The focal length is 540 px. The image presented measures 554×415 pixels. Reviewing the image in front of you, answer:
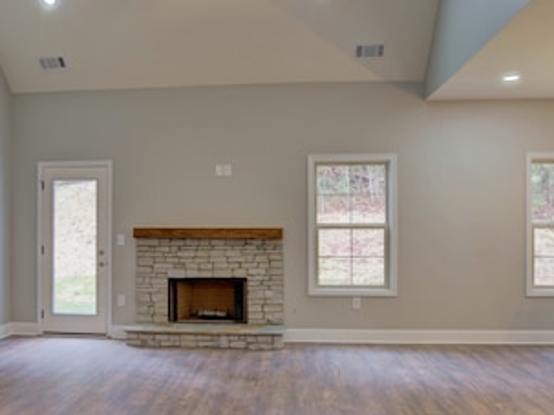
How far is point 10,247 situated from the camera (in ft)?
20.6

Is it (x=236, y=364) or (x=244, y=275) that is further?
(x=244, y=275)

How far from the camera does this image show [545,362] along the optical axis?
534 centimetres

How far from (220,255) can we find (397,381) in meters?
2.46

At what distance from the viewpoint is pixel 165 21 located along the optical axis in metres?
5.77

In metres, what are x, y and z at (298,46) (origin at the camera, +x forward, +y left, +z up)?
(5.96, -0.21, 1.73)

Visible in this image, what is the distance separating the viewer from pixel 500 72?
16.7ft

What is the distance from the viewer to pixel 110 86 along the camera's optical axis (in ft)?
20.8

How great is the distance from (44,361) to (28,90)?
3.29 meters

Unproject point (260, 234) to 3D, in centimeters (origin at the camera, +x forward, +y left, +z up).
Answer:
(608, 21, -32)

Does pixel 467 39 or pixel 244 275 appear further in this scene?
pixel 244 275

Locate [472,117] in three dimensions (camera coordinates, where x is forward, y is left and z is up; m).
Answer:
(6.28, -2.16, 0.99)

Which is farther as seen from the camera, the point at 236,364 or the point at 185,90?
the point at 185,90

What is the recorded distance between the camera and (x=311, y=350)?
19.0ft

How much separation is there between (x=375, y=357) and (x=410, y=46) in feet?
10.8

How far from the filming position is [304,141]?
6289mm

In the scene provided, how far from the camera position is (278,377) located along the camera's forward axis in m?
4.69

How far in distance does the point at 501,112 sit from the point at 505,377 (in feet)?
9.74

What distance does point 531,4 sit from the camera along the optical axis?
3554mm

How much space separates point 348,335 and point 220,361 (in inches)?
63.7

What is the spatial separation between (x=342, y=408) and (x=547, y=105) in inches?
171
